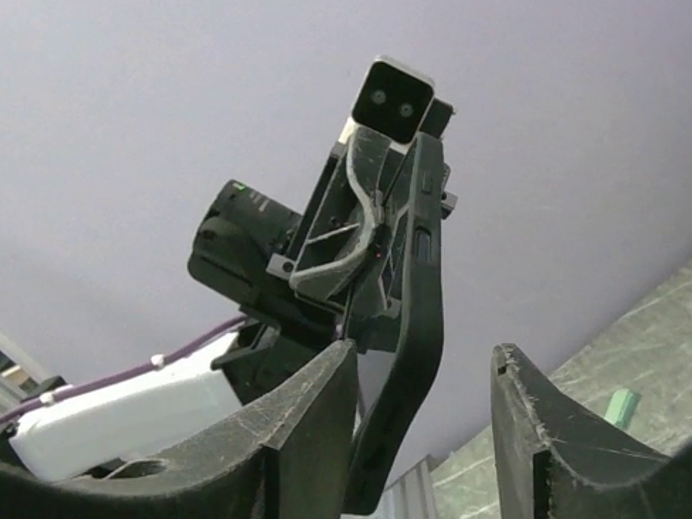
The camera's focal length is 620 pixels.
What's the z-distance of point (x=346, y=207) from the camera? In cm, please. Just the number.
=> 33.5
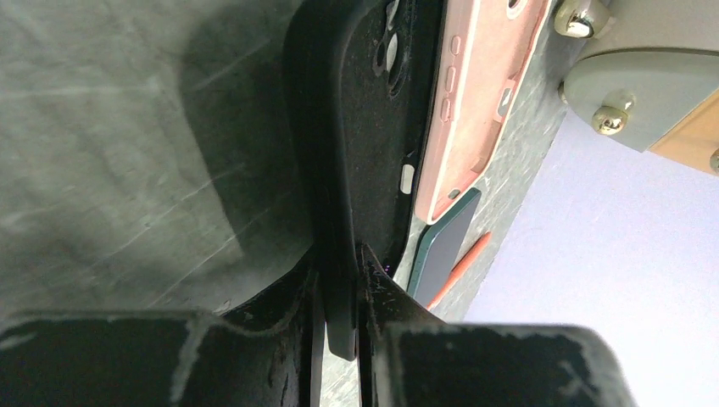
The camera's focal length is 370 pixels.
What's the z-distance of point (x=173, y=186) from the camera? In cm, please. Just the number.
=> 8.4
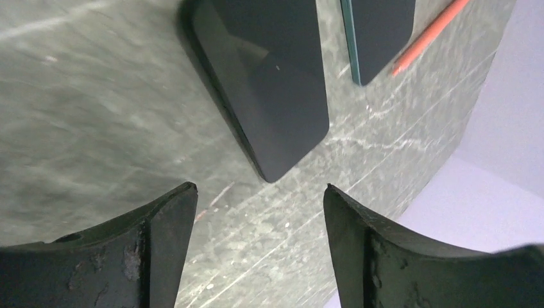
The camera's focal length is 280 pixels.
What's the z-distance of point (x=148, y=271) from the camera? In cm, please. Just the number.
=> 9.1
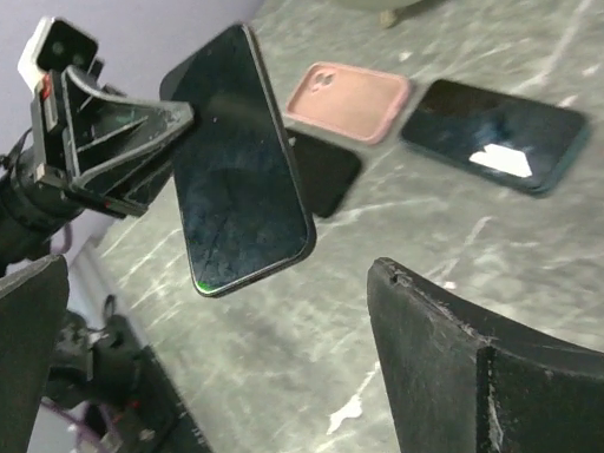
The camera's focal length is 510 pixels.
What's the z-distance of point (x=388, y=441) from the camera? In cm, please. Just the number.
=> 39.9
